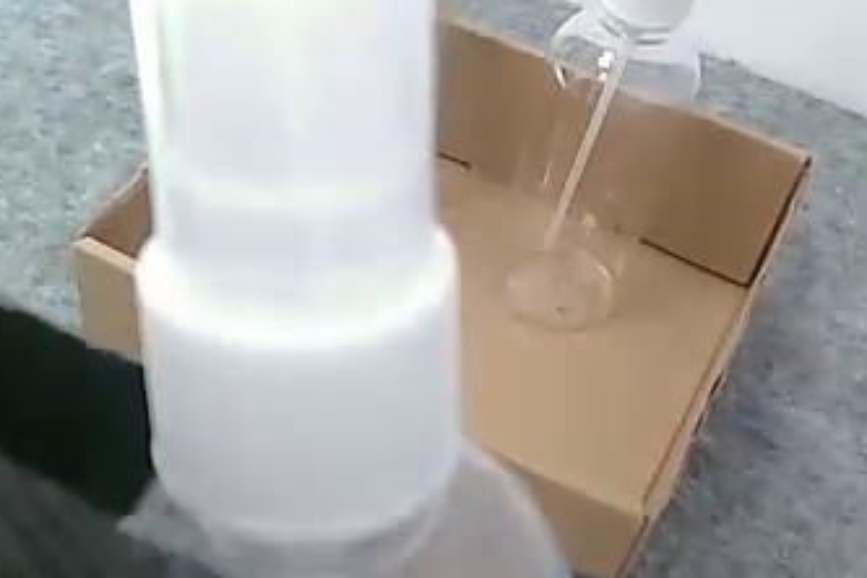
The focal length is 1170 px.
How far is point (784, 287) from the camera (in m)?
0.37
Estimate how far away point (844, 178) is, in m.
0.41
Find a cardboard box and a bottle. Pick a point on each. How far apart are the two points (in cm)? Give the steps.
Cardboard box: at (592, 412), depth ≈ 32.8 cm
Bottle: at (623, 61), depth ≈ 33.8 cm
Difference in the image plane ≈ 10.1 cm
Depth difference = 33.8 - 32.8 = 1.0 cm
Total distance = sqrt(difference in the image plane^2 + depth difference^2) = sqrt(10.1^2 + 1.0^2) = 10.1 cm
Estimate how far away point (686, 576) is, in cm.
29.8
